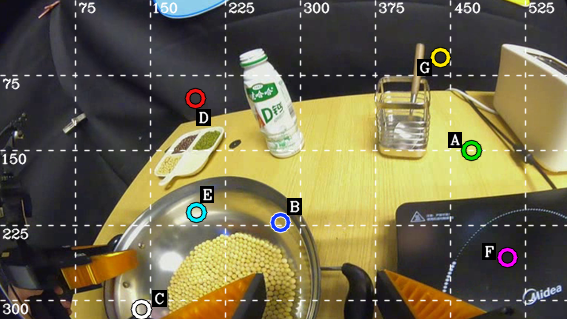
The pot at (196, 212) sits 29.0 centimetres from the camera.
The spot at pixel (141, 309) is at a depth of 20.0 centimetres.
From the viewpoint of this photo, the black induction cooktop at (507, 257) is 12.3 centimetres away.
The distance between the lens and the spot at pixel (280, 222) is 23.3 centimetres.
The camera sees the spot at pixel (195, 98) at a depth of 69.1 centimetres.
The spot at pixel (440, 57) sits 49.7 centimetres from the camera.
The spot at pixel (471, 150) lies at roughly 29.2 centimetres from the camera.
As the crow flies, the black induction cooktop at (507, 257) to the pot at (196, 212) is 35.2 centimetres.
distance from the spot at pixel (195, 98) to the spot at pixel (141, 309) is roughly 65.2 centimetres
